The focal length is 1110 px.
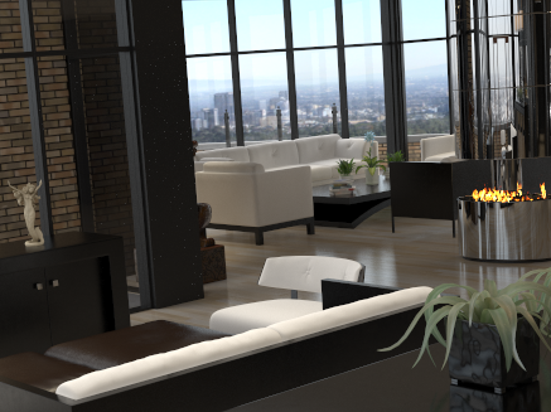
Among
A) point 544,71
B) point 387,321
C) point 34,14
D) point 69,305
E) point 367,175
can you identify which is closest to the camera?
point 387,321

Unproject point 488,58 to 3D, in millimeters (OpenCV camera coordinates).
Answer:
(1763, -1222, 9527)

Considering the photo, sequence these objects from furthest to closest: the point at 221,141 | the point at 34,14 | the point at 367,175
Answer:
the point at 221,141
the point at 367,175
the point at 34,14

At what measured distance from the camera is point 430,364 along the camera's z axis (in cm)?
268

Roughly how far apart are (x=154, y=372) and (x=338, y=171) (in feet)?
30.7

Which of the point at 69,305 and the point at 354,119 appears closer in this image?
the point at 69,305

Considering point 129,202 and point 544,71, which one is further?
point 544,71

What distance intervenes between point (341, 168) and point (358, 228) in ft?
3.39

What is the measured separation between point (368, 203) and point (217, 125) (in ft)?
8.67

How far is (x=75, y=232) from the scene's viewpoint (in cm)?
794

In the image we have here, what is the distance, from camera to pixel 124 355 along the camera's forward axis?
211 inches

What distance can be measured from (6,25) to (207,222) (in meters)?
2.70

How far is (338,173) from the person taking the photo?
14464mm

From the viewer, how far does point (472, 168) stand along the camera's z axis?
37.3ft

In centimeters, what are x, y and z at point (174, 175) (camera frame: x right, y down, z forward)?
(-80, -24, 874)

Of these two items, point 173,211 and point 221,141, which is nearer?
point 173,211

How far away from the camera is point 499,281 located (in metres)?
8.95

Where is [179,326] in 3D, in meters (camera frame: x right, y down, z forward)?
(-0.51, 0.64, 5.88)

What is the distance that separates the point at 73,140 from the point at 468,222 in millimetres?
3639

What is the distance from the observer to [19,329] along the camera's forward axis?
716 cm

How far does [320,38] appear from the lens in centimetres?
1551

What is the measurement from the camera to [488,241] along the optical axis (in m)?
9.74

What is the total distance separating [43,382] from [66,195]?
338 cm
